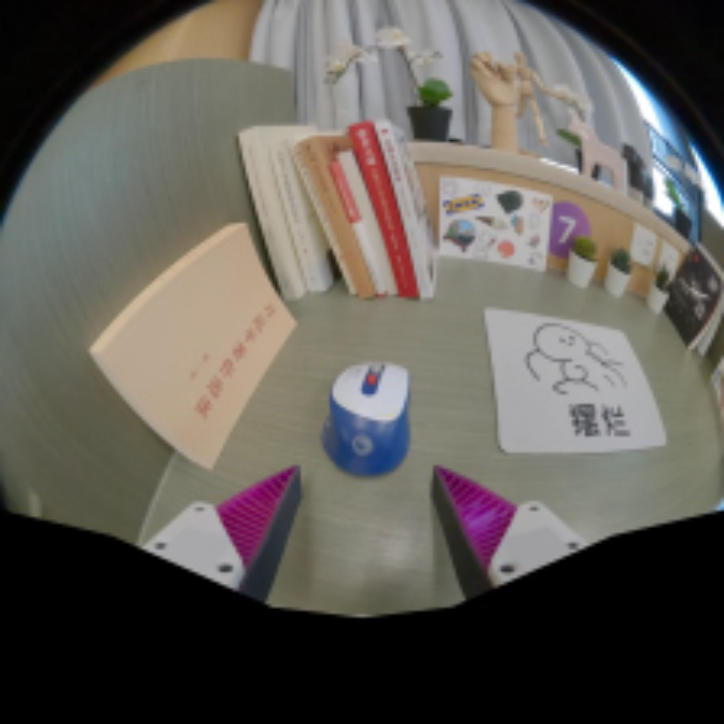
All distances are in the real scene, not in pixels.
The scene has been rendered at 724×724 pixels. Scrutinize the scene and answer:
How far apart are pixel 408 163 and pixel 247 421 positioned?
1.267 ft

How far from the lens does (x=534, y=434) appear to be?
0.706 ft

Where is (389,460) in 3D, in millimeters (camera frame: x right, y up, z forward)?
(20, -76, 206)

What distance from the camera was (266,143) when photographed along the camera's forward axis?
25.2 cm

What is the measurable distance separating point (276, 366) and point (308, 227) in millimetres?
186

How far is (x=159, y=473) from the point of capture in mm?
207

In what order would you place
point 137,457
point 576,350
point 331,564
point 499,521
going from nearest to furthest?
point 499,521 → point 331,564 → point 137,457 → point 576,350

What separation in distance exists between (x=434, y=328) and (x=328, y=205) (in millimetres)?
197

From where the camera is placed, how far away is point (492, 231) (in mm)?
419

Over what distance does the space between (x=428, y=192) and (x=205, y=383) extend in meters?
0.442

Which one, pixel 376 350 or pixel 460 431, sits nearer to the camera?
pixel 460 431

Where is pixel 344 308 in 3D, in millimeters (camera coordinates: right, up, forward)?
(-25, 71, 377)

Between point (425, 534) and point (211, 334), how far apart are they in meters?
0.249

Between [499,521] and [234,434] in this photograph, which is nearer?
[499,521]

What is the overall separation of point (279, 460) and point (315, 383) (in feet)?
0.296

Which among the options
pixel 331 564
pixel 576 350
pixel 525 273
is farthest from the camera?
pixel 525 273

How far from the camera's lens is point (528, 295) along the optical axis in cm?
37.0

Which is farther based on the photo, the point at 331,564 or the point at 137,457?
the point at 137,457

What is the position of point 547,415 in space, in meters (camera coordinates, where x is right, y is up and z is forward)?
(0.178, -0.052, 0.226)

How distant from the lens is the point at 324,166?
0.267 meters

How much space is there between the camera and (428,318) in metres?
0.346

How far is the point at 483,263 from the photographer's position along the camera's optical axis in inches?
17.66

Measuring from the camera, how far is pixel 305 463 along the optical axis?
0.223 meters
